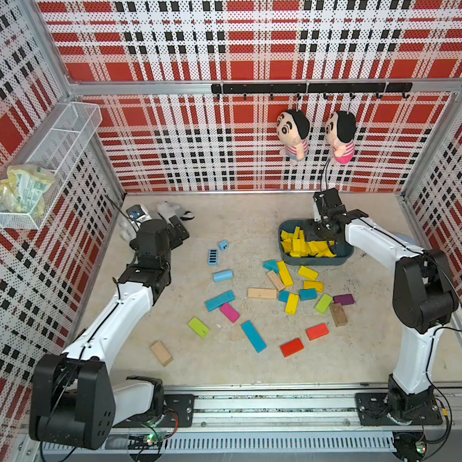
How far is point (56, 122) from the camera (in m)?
0.823
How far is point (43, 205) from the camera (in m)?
0.676
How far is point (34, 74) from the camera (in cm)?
79.8
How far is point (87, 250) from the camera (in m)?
1.050
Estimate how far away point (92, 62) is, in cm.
87.3
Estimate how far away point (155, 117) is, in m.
1.017
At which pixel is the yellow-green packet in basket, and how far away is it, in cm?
(24, 188), 63.7 cm
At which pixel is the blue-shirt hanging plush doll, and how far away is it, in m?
(292, 126), 0.924 m
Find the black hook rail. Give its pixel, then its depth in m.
(217, 89), 0.897 m
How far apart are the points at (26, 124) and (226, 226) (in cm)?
65.4
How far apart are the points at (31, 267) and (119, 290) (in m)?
0.383
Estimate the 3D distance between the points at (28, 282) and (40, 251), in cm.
8.6
